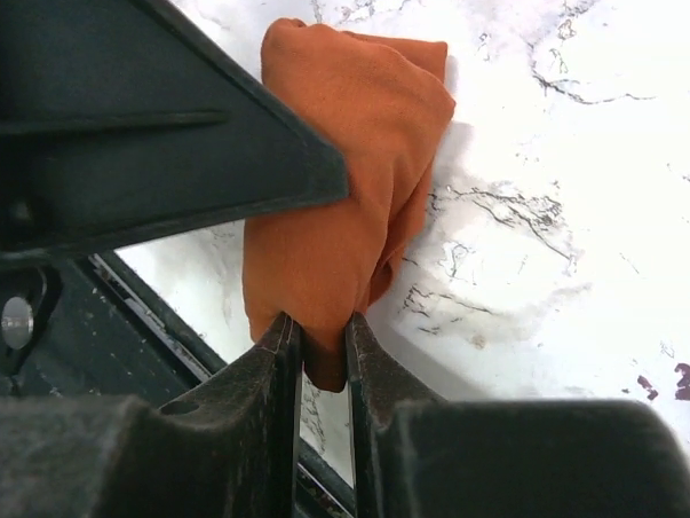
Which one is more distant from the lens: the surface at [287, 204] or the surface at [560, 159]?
The surface at [560, 159]

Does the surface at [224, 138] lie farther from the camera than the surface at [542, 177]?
No

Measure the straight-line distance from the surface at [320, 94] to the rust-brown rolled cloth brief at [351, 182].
2.4 cm

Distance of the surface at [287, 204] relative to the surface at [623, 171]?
9.3 cm

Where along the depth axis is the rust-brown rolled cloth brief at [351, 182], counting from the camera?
12.2 cm

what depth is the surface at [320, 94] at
11.8 cm

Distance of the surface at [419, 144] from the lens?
12.6 cm

